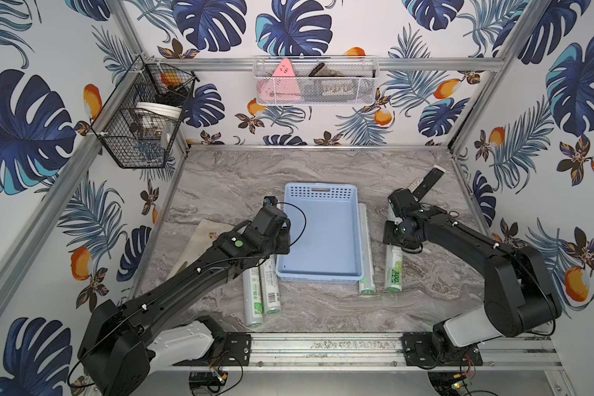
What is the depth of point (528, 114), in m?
0.868
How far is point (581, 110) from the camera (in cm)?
69.2
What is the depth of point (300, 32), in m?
0.894
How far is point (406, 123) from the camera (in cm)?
118.1
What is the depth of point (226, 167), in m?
1.168
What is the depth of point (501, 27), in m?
0.883
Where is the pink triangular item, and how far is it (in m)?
(282, 86), 0.885 m
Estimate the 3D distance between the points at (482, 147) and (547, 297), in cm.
76.6
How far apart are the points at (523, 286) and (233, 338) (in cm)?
68.8
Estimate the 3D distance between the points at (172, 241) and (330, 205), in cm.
56.4
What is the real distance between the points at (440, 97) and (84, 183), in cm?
117.5
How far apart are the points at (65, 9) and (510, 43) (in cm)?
123.6
